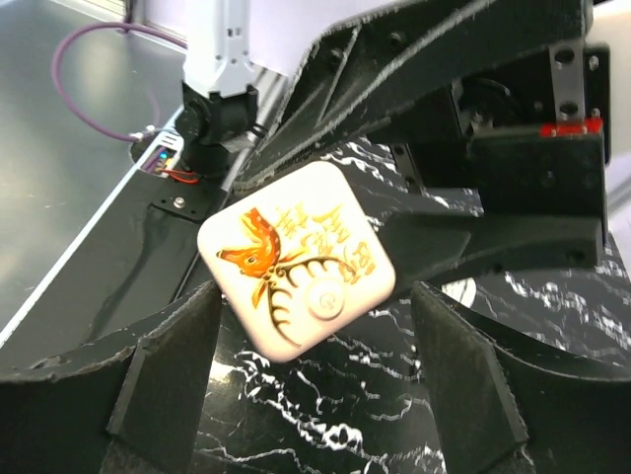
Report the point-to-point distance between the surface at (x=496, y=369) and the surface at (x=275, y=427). 14.3 inches
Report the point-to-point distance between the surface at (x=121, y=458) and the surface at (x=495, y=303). 23.5 inches
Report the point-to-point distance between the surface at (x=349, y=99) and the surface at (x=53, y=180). 18.8 inches
